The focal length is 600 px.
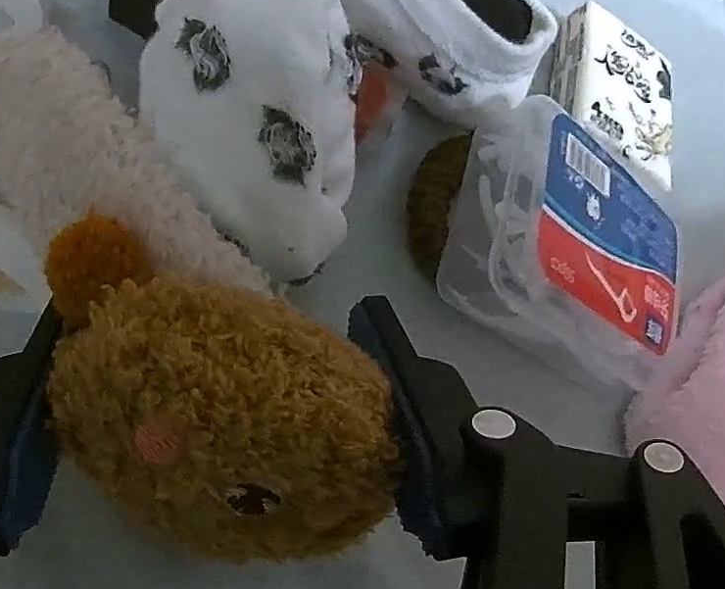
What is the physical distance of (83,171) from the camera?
10.7 cm

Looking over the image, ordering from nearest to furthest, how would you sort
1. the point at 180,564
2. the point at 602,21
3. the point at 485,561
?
the point at 485,561 < the point at 180,564 < the point at 602,21

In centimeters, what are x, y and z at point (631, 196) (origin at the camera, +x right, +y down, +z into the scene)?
(8.0, -2.4, 16.5)

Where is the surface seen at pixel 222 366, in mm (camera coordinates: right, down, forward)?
(-19, 10, 81)

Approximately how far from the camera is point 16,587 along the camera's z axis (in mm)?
98

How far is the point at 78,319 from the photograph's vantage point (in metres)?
0.09

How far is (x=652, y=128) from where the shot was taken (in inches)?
7.26

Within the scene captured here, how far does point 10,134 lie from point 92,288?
0.04 metres

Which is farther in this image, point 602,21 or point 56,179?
point 602,21

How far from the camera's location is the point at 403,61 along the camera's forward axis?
0.16 m

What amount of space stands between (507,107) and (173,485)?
133 mm

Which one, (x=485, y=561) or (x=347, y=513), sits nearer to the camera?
(x=485, y=561)

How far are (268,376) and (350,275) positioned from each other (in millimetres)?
67

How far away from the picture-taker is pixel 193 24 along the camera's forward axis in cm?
11.6

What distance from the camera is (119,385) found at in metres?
0.08

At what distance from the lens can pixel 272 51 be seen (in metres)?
0.12

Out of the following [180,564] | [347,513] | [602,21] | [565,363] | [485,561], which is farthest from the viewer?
[602,21]

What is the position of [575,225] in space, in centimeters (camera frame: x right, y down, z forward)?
(5.6, -1.5, 15.1)

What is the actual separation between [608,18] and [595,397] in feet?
0.42

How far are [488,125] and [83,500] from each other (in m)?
0.14

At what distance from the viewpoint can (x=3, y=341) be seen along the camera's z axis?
10.6cm

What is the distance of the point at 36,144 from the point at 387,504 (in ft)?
0.31

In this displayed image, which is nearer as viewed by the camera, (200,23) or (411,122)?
(200,23)
